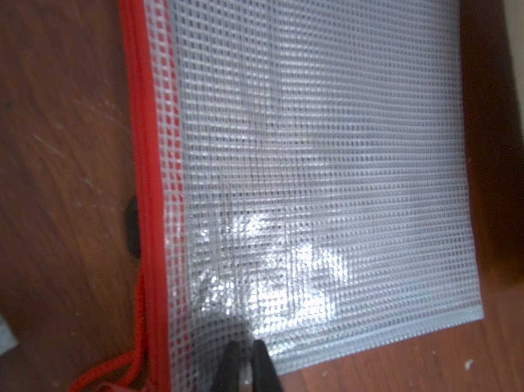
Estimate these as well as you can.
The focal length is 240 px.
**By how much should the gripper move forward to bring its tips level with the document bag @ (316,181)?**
Roughly 3.3 cm.

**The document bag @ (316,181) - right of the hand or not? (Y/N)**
Y

